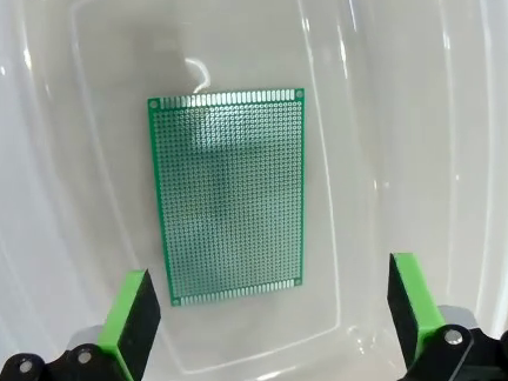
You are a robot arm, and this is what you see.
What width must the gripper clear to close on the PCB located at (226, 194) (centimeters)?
8.3 centimeters
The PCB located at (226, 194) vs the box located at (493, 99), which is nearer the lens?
The box
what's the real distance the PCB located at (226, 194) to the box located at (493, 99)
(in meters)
0.143 meters
